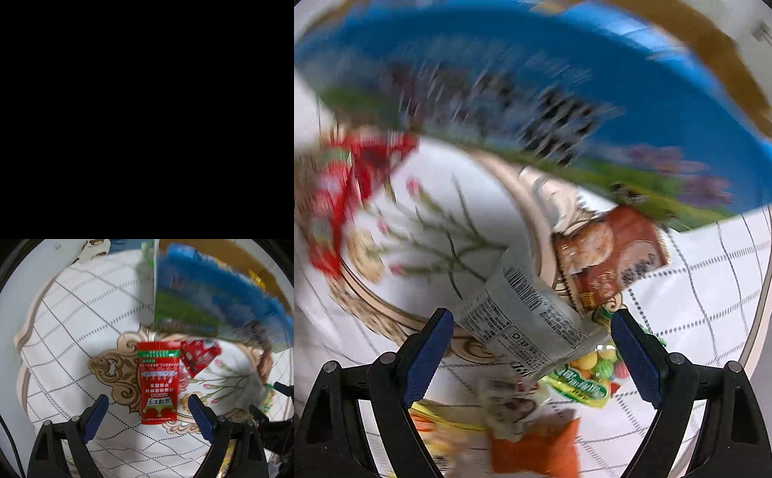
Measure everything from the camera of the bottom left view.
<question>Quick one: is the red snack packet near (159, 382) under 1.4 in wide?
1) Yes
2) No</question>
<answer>2</answer>
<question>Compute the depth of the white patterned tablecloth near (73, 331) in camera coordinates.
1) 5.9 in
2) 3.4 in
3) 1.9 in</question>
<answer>1</answer>
